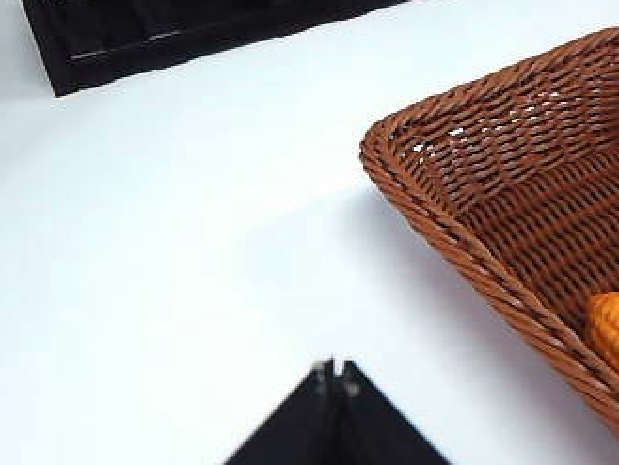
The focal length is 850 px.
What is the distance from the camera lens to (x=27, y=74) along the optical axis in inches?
24.37

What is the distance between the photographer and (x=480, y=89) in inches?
17.24

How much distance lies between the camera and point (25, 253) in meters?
0.475

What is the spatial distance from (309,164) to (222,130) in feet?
0.225

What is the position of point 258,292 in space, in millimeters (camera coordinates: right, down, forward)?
(-26, 31, 434)

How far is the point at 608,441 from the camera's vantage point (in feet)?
1.142

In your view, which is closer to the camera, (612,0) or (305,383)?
(305,383)

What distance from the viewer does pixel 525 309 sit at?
12.59 inches

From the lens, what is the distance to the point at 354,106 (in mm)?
547

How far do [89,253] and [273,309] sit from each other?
0.377 ft

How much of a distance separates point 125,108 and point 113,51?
46mm

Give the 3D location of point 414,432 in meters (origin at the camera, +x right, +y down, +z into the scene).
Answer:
(0.013, 0.025, 0.105)

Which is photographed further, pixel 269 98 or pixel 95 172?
pixel 269 98

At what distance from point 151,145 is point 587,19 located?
0.314 m

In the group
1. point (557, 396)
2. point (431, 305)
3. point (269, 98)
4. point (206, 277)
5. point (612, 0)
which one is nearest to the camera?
point (557, 396)

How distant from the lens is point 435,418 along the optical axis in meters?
0.367

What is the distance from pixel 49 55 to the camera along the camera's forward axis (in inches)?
22.71
